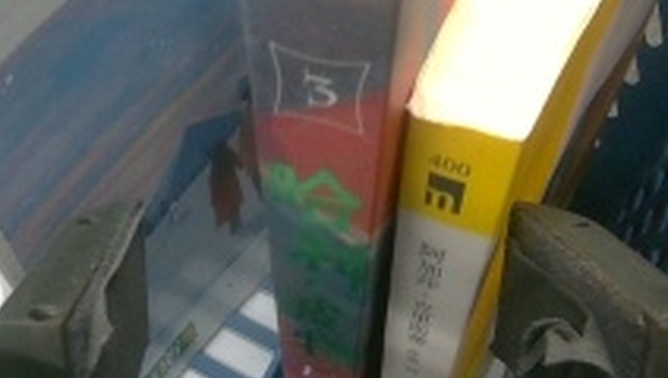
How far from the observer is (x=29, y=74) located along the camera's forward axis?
5.25 inches

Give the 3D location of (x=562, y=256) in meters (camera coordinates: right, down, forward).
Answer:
(0.027, 0.008, 0.085)

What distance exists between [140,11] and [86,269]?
3.94 inches

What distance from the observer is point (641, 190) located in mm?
265

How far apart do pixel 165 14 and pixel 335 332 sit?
3.60 inches

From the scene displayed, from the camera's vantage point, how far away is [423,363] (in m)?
0.144

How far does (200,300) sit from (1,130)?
14.4 centimetres

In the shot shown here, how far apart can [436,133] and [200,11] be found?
0.120 metres

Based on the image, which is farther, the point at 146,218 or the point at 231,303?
the point at 231,303

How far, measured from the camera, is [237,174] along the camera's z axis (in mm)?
250

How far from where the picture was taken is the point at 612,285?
7.7 centimetres

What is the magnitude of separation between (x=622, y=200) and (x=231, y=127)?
0.165 m

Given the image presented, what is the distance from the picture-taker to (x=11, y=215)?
0.472 feet

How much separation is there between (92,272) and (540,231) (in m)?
0.055

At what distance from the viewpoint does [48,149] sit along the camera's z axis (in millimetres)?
148

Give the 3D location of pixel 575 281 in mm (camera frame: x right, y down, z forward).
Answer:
(28, 11, 83)

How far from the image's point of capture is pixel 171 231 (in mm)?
223

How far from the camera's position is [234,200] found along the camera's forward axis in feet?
0.842

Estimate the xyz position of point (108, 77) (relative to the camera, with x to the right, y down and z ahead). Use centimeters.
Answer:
(-5.4, -2.7, 15.9)
